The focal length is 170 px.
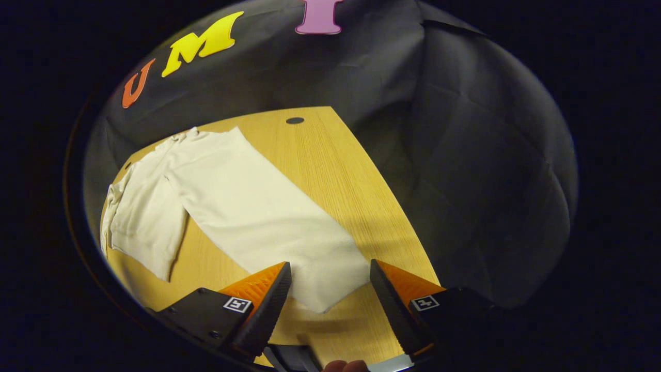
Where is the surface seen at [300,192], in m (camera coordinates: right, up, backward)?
(-0.044, -0.004, -0.233)

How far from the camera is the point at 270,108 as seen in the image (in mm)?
534

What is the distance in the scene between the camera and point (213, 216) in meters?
0.190

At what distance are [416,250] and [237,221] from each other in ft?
0.752

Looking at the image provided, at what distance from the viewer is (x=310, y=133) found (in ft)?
1.255

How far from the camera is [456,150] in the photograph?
0.413m

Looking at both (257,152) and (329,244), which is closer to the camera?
(329,244)

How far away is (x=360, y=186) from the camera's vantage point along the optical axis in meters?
0.250

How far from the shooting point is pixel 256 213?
20.1 centimetres

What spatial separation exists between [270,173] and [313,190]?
0.082m

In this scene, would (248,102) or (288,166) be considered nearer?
(288,166)

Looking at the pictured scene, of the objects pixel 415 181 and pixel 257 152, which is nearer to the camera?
pixel 257 152

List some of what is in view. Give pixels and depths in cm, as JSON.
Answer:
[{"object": "sleeve", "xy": [313, 243], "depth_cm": 17.3}]

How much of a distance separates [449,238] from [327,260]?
58.2 cm

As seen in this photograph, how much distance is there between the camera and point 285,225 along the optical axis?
18.9cm

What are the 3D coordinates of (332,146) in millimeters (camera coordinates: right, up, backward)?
(2, 102, -334)

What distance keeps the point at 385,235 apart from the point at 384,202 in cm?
5.8

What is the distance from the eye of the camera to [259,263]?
15.3cm
